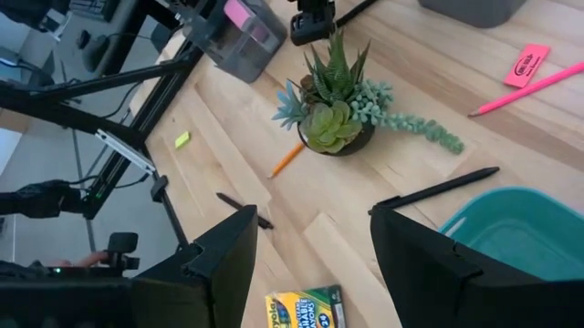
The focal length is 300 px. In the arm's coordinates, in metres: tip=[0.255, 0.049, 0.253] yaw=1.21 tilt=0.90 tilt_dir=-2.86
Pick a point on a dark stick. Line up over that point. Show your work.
Dark stick: pixel (265, 223)
Spot straight below the gripper: (450, 248)
Gap right in the picture: about -0.249 m
Gap up in the picture: about 0.043 m
Picture right, in the arm's axes = (cos(yaw), sin(yaw)) = (cos(1.21), sin(1.21)) = (0.353, 0.936)
Picture up, in the arm's axes = (-sin(yaw), cos(yaw)) = (-0.936, 0.353)
Move = gap right * picture right + gap up * picture up = -0.249 * (0.353, 0.936) + 0.043 * (-0.936, 0.353) = (-0.128, -0.218) m
Target = tip + move = (0.255, 0.049) + (-0.128, -0.218) = (0.127, -0.169) m
Distance to move = sqrt((-0.128)^2 + (-0.218)^2) = 0.253 m
Lined up already (within 0.02 m)? 0.253 >= 0.02, so no
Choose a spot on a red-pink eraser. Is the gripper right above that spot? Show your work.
Red-pink eraser: pixel (534, 54)
Spot straight below the gripper: (450, 248)
Gap right in the picture: about 0.110 m
Gap up in the picture: about 0.195 m
Picture right, in the arm's axes = (cos(yaw), sin(yaw)) = (cos(1.21), sin(1.21)) = (0.353, 0.936)
Picture up, in the arm's axes = (-sin(yaw), cos(yaw)) = (-0.936, 0.353)
Move = gap right * picture right + gap up * picture up = 0.110 * (0.353, 0.936) + 0.195 * (-0.936, 0.353) = (-0.144, 0.172) m
Target = tip + move = (0.255, 0.049) + (-0.144, 0.172) = (0.111, 0.221) m
Distance to move = sqrt((-0.144)^2 + 0.172^2) = 0.224 m
Lined up (within 0.02 m)? 0.224 >= 0.02, so no
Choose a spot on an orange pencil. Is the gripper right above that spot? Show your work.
Orange pencil: pixel (286, 159)
Spot straight below the gripper: (450, 248)
Gap right in the picture: about -0.209 m
Gap up in the picture: about 0.139 m
Picture right, in the arm's axes = (cos(yaw), sin(yaw)) = (cos(1.21), sin(1.21)) = (0.353, 0.936)
Picture up, in the arm's axes = (-sin(yaw), cos(yaw)) = (-0.936, 0.353)
Move = gap right * picture right + gap up * picture up = -0.209 * (0.353, 0.936) + 0.139 * (-0.936, 0.353) = (-0.204, -0.147) m
Target = tip + move = (0.255, 0.049) + (-0.204, -0.147) = (0.051, -0.098) m
Distance to move = sqrt((-0.204)^2 + (-0.147)^2) = 0.251 m
Lined up (within 0.02 m)? 0.251 >= 0.02, so no
